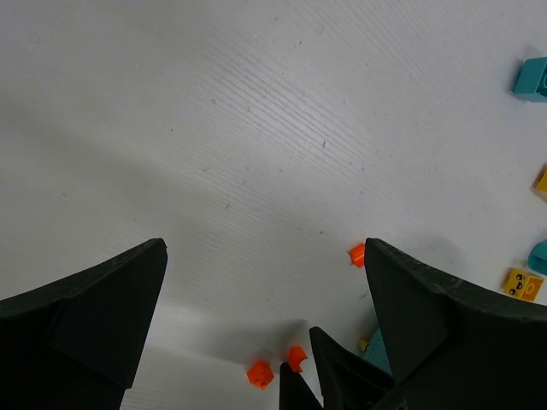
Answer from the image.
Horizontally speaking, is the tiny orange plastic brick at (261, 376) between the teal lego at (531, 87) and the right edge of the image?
No.
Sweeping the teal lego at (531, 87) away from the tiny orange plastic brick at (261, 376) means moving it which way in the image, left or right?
Right.
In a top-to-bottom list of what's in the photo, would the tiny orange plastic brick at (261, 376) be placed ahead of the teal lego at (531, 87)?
No.
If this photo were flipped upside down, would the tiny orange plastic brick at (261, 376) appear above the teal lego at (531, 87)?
Yes.
